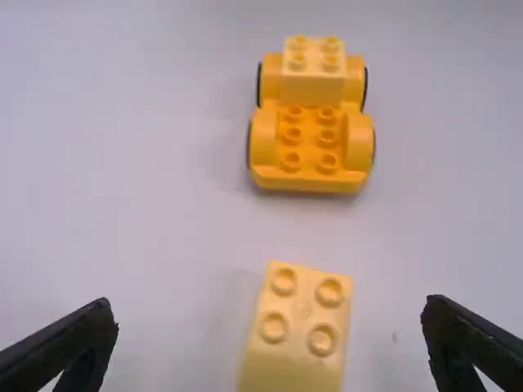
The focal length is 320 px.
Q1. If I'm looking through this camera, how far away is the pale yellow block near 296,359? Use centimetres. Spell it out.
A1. Ten centimetres.

